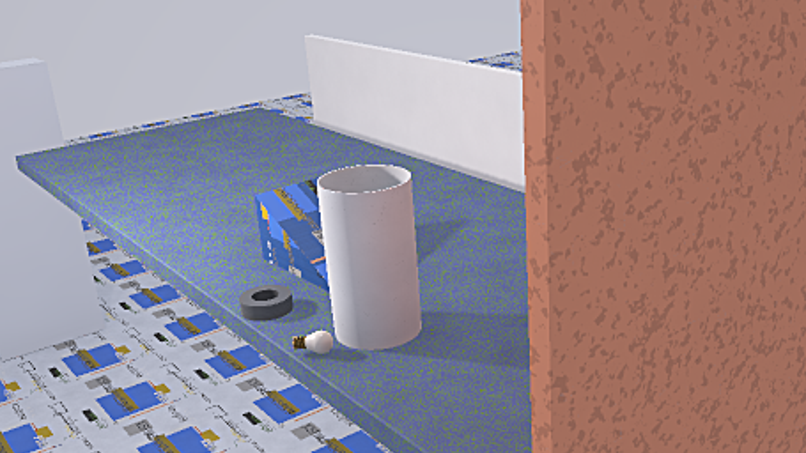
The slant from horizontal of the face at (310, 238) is 27°.
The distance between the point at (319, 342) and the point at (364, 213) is 6 in.
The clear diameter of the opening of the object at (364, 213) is 4 in.
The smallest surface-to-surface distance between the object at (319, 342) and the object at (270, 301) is 3 in.
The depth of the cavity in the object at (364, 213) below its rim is 7 in.
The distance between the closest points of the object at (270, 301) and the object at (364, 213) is 3 in.
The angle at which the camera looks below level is 20°.
